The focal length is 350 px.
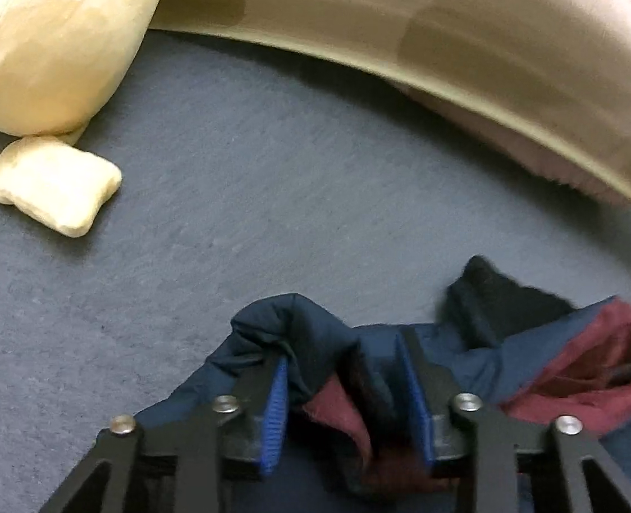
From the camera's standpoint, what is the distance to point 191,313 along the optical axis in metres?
0.184

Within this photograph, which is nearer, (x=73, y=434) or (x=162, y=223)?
(x=73, y=434)

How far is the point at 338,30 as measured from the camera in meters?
0.276

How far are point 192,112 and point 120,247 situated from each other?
136 millimetres

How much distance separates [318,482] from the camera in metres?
0.129

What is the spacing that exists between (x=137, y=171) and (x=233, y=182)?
0.232 feet

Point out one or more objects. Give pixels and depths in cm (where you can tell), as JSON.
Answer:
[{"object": "black collar", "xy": [501, 296]}, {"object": "grey bed cover", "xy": [258, 200], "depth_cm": 23.7}, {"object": "yellow plush toy", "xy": [79, 9]}]

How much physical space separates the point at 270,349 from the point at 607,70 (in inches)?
15.60

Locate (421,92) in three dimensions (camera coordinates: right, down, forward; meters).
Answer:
(0.112, -0.177, 0.332)

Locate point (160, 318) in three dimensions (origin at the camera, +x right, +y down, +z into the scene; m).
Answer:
(-0.086, 0.034, 0.177)

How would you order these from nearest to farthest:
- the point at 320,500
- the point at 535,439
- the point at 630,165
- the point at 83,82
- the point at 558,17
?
1. the point at 535,439
2. the point at 320,500
3. the point at 83,82
4. the point at 558,17
5. the point at 630,165

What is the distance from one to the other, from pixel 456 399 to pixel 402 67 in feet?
1.040

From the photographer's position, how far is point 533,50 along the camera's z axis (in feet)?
0.780

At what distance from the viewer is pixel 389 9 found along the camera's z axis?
0.817ft

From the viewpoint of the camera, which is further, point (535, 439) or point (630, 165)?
point (630, 165)

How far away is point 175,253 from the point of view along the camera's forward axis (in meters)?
0.199

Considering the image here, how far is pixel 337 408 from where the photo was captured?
0.371ft

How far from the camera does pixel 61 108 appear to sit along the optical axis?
15.4cm
